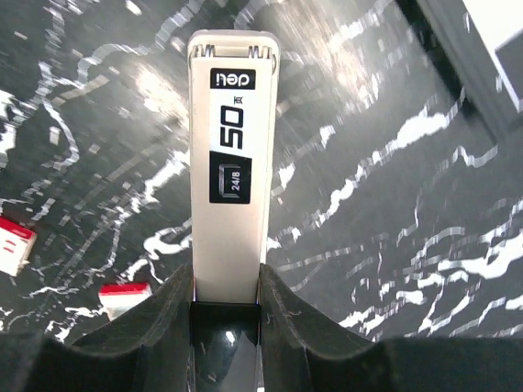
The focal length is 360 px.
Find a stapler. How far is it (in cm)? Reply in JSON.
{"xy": [231, 156], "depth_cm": 11.0}
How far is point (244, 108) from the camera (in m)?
0.105
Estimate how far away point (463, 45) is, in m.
0.165
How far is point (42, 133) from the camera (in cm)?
21.9
